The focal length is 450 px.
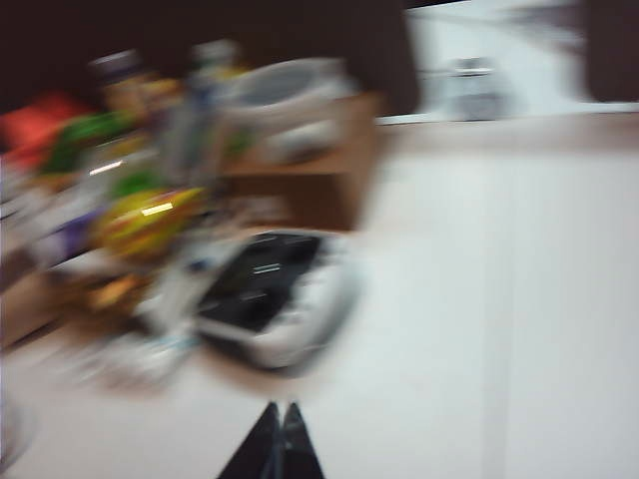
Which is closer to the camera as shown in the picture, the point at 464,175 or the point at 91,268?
the point at 91,268

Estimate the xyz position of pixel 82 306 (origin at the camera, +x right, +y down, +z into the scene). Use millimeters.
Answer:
(-302, 81, 560)

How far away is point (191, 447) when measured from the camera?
1.353 feet

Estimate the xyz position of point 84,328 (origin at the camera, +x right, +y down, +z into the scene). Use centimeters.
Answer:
(-29.9, 10.8, 56.0)

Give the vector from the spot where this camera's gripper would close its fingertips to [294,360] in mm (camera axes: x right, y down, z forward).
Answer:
(-25, 85, 367)

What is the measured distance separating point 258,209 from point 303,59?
0.259m

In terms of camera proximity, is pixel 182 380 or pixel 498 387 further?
pixel 182 380

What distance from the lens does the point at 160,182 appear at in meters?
0.563

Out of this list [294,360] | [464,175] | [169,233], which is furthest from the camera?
[464,175]

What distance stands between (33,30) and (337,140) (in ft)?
1.847

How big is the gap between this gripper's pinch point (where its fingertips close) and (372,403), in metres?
0.340

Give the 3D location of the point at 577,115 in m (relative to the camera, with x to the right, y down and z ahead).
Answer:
(0.389, -0.196, 0.711)

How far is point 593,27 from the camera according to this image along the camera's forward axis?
598 millimetres

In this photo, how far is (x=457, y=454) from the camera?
1.197 feet

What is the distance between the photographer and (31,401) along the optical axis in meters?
0.486

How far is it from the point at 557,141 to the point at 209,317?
1.862ft

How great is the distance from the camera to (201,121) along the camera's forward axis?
1.901 ft

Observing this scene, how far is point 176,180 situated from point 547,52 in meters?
0.557

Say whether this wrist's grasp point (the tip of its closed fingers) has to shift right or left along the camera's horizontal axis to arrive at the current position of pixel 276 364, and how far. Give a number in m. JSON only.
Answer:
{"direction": "left", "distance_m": 0.040}

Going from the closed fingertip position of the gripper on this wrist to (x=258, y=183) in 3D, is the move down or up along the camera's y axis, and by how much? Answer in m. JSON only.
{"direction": "up", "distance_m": 0.112}

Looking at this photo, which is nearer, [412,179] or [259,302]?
[259,302]

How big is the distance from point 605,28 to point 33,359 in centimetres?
82.7

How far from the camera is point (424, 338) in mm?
456

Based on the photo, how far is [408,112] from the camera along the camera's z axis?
28.61 inches

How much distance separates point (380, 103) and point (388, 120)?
0.284 ft

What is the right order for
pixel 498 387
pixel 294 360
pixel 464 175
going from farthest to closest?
pixel 464 175 → pixel 294 360 → pixel 498 387

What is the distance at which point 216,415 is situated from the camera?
43.3 cm
